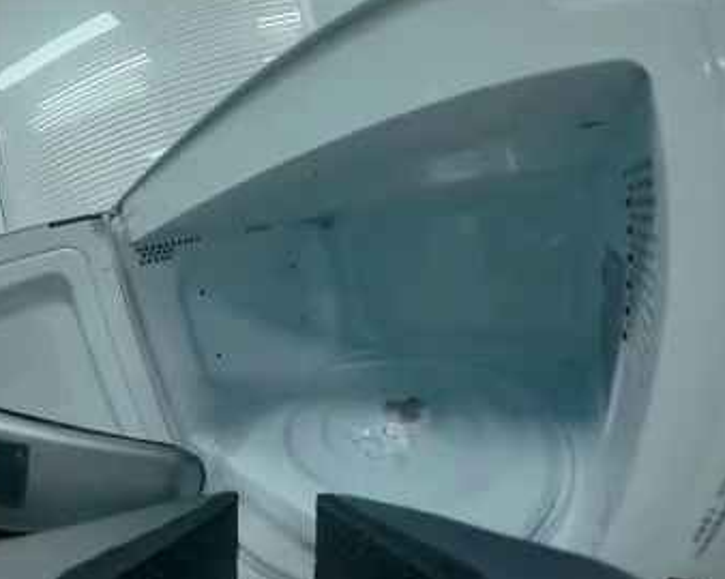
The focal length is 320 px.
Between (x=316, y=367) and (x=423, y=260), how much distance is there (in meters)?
0.173

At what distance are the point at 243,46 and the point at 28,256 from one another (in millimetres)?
852

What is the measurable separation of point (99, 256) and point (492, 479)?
30.5cm

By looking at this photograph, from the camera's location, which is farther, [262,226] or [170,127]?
[170,127]

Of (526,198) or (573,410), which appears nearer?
(573,410)

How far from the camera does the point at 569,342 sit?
288mm

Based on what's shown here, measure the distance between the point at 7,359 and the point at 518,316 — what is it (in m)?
0.439

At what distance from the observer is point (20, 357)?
14.9 cm

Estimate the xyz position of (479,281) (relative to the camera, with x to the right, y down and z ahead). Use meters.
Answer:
(0.119, -0.009, 0.335)

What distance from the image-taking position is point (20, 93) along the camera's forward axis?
1.977 feet

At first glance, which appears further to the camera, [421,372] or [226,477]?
[421,372]

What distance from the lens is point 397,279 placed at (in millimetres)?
387

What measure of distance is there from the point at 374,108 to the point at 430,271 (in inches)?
11.29

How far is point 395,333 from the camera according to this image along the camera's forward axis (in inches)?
15.82

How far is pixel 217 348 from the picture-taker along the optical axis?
0.892ft

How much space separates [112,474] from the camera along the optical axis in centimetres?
7.0

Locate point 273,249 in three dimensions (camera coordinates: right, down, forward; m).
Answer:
(-0.095, -0.044, 0.343)

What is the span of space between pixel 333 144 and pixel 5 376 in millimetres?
267

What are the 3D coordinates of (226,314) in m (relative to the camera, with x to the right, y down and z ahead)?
(-0.127, 0.022, 0.286)

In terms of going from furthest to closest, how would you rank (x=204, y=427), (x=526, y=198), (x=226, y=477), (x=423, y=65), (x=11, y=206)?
(x=11, y=206) > (x=526, y=198) > (x=204, y=427) > (x=226, y=477) > (x=423, y=65)

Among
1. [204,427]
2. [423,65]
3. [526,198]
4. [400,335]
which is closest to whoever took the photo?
[423,65]

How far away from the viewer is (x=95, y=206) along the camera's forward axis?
2.334 ft

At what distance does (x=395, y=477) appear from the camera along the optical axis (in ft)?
0.623
